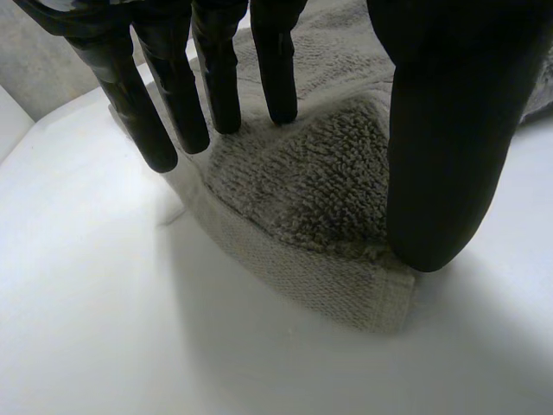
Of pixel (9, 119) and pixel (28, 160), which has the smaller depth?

pixel (28, 160)

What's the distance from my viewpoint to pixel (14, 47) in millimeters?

572

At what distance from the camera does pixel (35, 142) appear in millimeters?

506

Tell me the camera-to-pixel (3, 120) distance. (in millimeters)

546

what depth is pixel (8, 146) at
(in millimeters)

527

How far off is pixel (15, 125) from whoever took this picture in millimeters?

568

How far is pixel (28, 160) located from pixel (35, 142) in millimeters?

71

